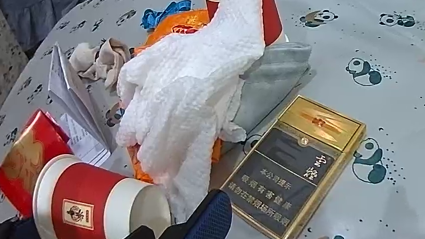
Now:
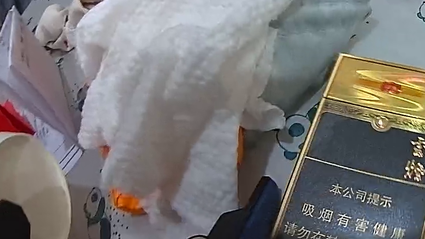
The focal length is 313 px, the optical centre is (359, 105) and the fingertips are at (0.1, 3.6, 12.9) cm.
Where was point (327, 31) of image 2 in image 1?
[276, 81]
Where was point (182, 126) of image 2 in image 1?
[184, 132]
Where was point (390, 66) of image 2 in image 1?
[317, 106]
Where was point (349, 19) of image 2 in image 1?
[291, 73]
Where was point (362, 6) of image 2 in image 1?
[301, 64]
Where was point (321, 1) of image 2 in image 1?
[272, 62]
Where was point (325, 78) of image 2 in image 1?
[274, 111]
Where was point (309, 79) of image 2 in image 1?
[263, 111]
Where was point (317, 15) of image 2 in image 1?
[268, 71]
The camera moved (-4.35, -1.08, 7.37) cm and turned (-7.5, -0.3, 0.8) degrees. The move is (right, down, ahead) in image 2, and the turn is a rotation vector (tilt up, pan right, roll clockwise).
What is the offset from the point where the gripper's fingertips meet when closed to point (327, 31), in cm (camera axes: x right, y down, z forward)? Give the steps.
In image 1: (276, 81)
Lens distortion: small
Corrected for the turn = (276, 81) rotated by (7.5, 0.3, -0.8) degrees = (276, 40)
Parallax in x = 276 - 327 = -51 px
Pixels from centre = 276 - 359 = -83 px
Depth = (focal length * move right - pixels from centre * move ahead) / parallax = (313 * (-4.35) - (-83) * 7.37) / (-51) = (-1361.55 - (-611.71)) / (-51) = -749.84 / (-51) = 14.7 cm
Right of the camera = (x - centre x) * depth / focal length = (327 - 359) * 14.7 / 313 = -1.5 cm
Down from the camera = (y - centre y) * depth / focal length = (31 - 105) * 14.7 / 313 = -3.5 cm
Offset = (right, down, depth) - fingertips = (-1.5, -3.5, 14.7) - (0.1, 3.6, 12.9) = (-1.6, -7.1, 1.8) cm
Between the fingers? no
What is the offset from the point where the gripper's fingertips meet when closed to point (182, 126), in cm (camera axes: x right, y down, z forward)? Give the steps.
In image 1: (184, 132)
Lens distortion: too large to triangulate
Estimated depth ~ 9.0 cm
Right of the camera ~ -5.8 cm
Down from the camera ~ 0.7 cm
Offset = (right, down, depth) - fingertips = (-5.8, 0.7, 9.0) - (0.1, 3.6, 12.9) = (-5.9, -2.9, -3.9) cm
Between the fingers? no
